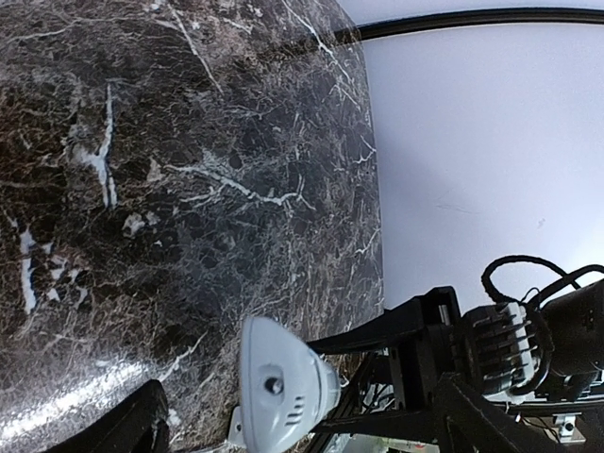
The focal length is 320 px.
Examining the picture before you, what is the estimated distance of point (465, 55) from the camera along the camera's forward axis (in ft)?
2.041

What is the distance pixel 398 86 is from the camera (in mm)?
710

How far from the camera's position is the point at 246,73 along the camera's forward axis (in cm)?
27.2

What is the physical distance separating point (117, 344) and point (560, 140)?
0.855 m

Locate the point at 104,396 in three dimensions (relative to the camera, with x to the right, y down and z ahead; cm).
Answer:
(-10.7, 9.6, 14.4)

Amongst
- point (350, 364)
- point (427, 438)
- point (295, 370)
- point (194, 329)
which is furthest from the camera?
point (350, 364)

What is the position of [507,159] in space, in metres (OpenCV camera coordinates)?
(0.488, -0.157, 0.620)

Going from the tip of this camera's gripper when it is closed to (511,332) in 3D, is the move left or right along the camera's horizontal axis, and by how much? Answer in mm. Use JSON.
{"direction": "right", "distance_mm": 81}

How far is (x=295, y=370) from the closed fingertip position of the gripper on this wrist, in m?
0.012

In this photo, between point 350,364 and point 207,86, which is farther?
point 350,364

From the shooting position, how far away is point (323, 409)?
0.107m

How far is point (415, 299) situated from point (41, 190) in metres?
0.214

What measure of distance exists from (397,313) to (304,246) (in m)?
0.195

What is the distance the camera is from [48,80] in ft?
0.391

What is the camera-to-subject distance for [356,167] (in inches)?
21.91

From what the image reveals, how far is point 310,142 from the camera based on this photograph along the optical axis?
39.0 centimetres

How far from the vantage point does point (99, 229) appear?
153 mm

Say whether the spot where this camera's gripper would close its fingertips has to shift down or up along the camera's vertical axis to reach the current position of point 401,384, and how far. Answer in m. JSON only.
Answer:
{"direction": "down", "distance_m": 0.048}

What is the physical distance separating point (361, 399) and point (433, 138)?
59.0 centimetres

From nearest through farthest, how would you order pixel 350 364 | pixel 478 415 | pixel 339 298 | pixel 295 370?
pixel 478 415 → pixel 295 370 → pixel 339 298 → pixel 350 364

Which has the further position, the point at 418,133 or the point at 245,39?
the point at 418,133

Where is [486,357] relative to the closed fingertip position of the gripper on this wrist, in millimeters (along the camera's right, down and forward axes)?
(70, -5, 8)

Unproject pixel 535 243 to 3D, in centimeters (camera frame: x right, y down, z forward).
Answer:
(56.5, 3.8, 61.1)

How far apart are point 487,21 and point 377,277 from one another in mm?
673

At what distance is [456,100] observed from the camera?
0.654 m

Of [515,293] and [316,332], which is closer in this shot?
[316,332]

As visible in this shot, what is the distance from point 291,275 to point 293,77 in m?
0.226
